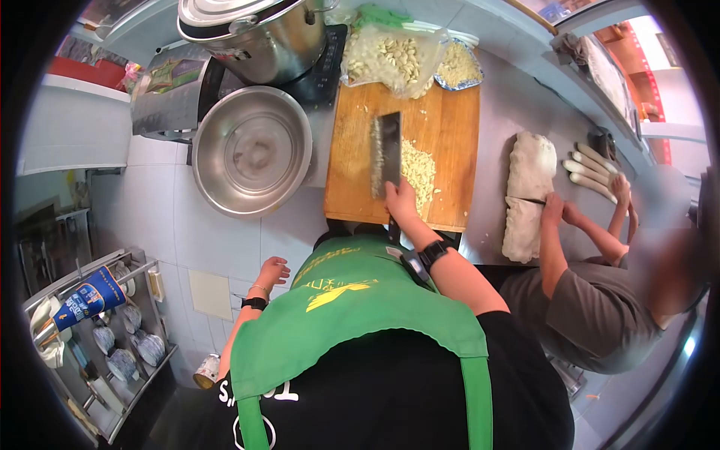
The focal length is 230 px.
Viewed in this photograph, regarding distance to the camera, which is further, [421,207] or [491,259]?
[491,259]

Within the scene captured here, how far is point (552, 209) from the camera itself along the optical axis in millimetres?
595

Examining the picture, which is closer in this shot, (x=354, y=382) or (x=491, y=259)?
(x=354, y=382)

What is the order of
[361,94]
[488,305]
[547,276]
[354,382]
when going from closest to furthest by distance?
[354,382] < [488,305] < [547,276] < [361,94]

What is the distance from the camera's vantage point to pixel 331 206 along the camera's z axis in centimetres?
62.2

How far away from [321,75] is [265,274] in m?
0.56

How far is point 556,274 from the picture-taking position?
435 millimetres

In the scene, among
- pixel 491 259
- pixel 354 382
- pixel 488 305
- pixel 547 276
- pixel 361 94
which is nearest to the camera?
pixel 354 382

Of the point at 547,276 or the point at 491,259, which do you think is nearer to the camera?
the point at 547,276

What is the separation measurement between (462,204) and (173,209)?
182.4 centimetres

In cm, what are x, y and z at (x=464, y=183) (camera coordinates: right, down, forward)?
(29.7, -12.6, 63.9)

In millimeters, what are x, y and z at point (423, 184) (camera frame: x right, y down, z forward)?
(162, -113, 617)

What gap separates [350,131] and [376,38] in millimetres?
301

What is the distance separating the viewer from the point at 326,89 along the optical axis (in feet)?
1.81

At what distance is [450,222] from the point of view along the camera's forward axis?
658 millimetres

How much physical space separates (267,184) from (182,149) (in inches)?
49.75

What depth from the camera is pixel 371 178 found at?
23.60 inches

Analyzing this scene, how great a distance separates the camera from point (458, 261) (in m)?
0.41

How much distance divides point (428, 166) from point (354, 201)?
0.747 ft

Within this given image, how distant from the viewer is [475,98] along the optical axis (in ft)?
1.91

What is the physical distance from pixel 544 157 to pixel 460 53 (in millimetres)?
459

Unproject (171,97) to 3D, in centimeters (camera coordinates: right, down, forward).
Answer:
(-67.4, -44.6, 48.8)

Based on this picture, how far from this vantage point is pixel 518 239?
65.7 centimetres
